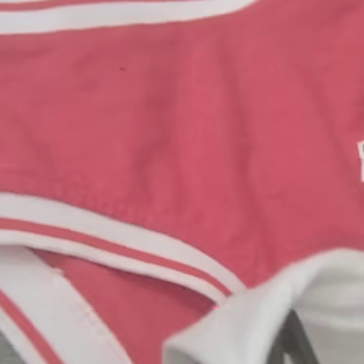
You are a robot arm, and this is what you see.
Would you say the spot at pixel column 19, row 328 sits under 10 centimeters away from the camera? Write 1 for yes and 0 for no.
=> 0
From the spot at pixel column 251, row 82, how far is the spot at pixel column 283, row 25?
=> 0.037 meters or so.
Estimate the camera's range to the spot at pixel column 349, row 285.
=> I'd say 0.110 meters.
